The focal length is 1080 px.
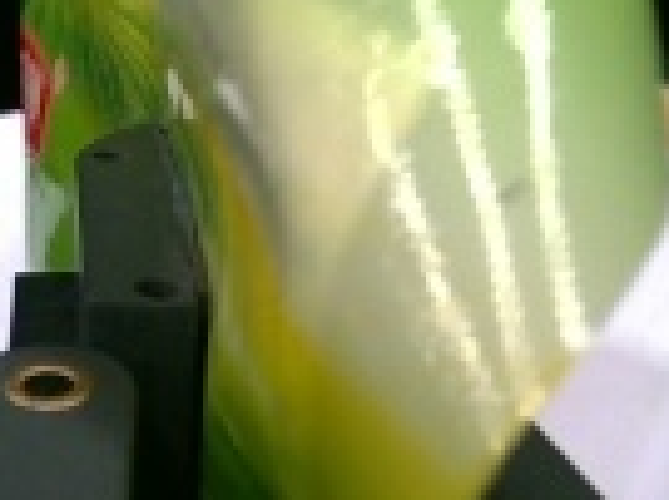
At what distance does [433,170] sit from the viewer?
0.200ft

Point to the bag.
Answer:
(354, 51)

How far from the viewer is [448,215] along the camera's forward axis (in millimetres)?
61

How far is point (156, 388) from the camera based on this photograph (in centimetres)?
8.3

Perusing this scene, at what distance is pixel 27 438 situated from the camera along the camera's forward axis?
67 millimetres

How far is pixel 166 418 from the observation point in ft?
0.276

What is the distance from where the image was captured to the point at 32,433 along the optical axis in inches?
2.68

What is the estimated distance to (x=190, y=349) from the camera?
0.272 ft

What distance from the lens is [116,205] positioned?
93 mm
